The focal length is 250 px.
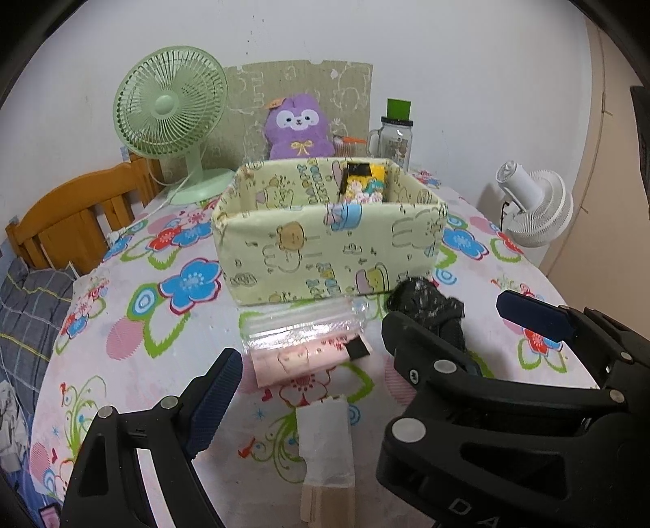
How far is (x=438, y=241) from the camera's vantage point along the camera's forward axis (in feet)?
0.69

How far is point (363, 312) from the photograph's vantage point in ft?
0.75

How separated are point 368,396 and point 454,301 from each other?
4.12 inches

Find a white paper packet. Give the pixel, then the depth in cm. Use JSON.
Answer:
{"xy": [325, 443], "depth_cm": 13.4}

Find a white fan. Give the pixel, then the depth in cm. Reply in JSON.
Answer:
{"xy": [536, 207], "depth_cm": 53.5}

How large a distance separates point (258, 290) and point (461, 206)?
1.389ft

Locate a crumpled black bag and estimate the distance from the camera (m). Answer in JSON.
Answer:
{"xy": [431, 313], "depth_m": 0.189}

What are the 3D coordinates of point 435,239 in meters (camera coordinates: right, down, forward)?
(0.097, -0.040, 0.207)

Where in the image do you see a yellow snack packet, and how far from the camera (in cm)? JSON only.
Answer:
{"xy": [364, 183], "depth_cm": 28.0}

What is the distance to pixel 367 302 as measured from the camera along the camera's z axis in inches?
9.45

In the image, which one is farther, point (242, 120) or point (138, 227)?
point (242, 120)

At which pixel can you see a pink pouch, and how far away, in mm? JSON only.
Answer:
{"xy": [302, 348], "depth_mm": 191}

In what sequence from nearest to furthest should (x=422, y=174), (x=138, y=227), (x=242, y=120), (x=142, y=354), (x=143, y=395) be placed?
(x=143, y=395), (x=142, y=354), (x=138, y=227), (x=242, y=120), (x=422, y=174)

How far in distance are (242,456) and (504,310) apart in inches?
7.89

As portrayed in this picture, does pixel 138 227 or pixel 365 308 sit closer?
pixel 365 308

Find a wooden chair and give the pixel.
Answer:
(81, 215)

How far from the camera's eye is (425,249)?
21.3 centimetres

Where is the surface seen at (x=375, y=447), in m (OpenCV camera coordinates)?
(0.033, 0.112, 0.142)

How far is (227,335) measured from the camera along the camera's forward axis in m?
0.21

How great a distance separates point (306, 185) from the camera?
299mm

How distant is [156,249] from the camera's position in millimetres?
312

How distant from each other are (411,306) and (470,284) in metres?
0.12

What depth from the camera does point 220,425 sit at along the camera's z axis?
0.15 metres
